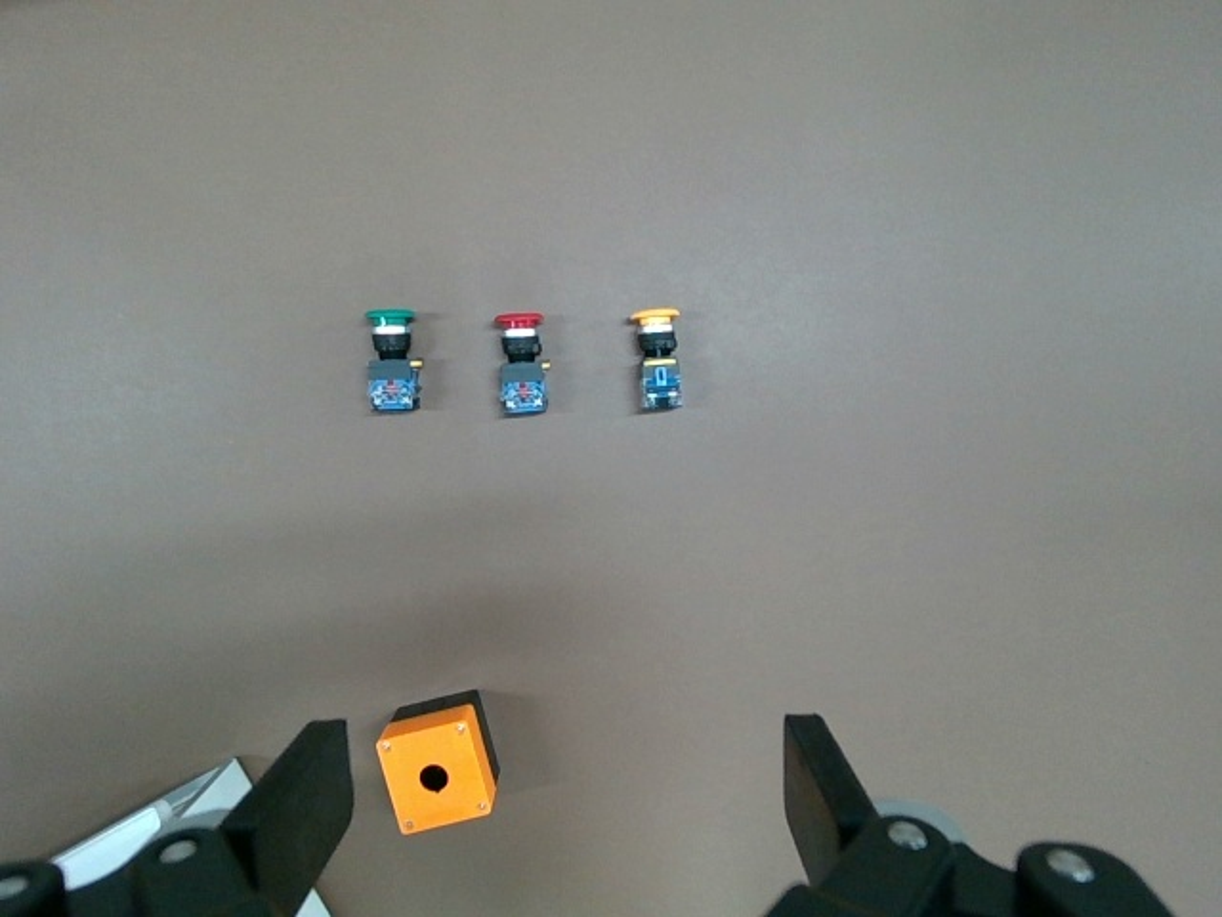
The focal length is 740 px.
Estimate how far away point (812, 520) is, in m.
0.616
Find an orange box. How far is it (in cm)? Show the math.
Location: (434, 746)
Edge pixels: (424, 703), (452, 822)
Size in pixels = √((452 − 424)² + (822 − 703)²) = 122 px
Real size ≈ 9.4 cm
Depth = focal length × real size ÷ size in pixels = 740 × 9.4 ÷ 122 = 57.0 cm
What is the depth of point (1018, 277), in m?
0.601
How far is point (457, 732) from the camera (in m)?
0.566
